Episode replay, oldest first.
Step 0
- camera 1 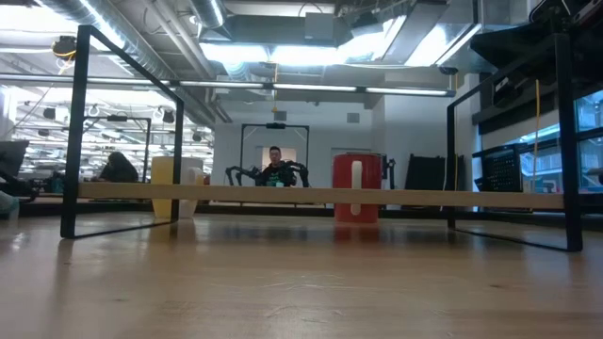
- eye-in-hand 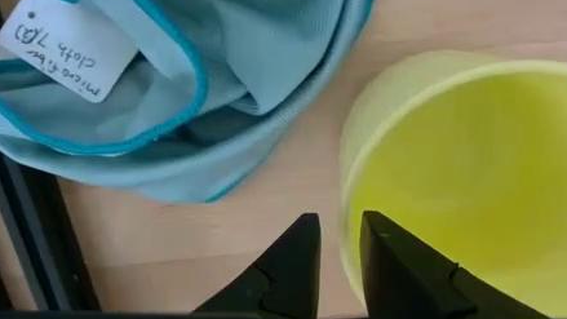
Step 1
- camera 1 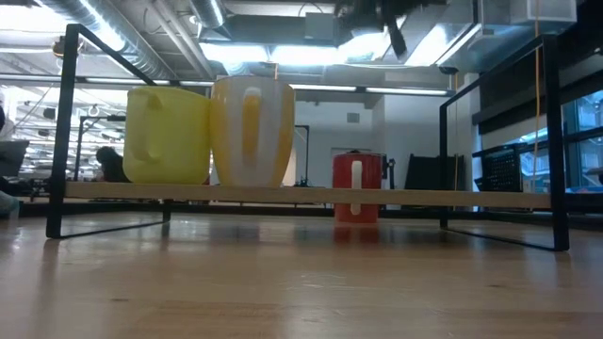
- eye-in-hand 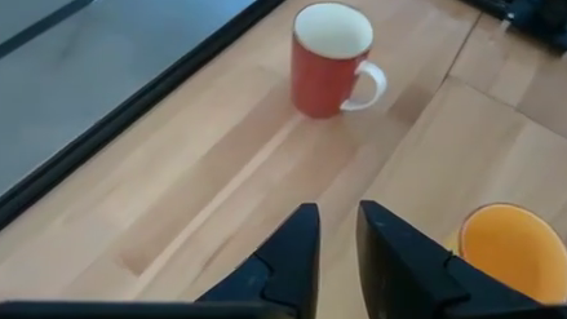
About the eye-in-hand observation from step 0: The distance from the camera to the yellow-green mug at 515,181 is 18.1cm.
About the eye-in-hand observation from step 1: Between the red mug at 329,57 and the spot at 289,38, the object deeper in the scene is the spot at 289,38.
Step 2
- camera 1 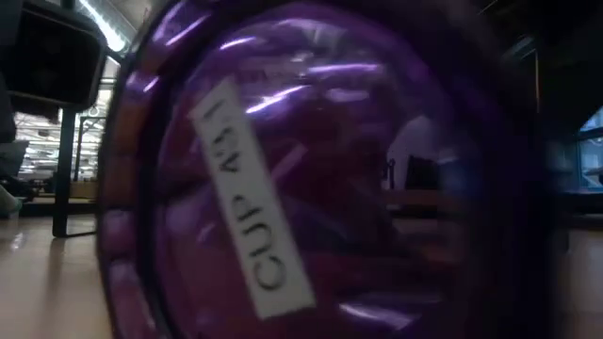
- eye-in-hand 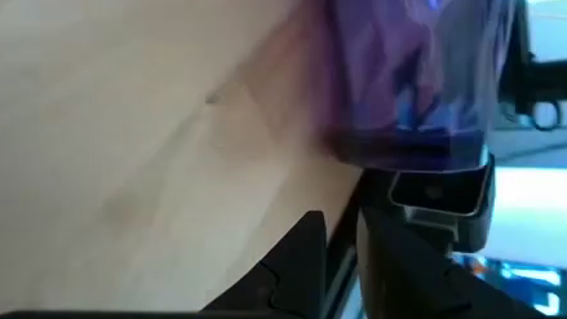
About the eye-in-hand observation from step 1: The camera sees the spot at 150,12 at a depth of 182.1cm.
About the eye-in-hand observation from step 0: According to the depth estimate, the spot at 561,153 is 15.3cm from the camera.
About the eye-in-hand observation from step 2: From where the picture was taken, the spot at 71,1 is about 9.5cm away.
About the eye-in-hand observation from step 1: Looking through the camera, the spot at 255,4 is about 63.6cm away.
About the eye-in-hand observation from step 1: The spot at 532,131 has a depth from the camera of 50.6cm.
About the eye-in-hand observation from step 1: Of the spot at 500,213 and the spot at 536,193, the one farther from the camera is the spot at 536,193.
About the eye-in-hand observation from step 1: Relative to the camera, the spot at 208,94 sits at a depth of 55.4cm.
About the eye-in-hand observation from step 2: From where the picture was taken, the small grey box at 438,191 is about 20.3cm away.
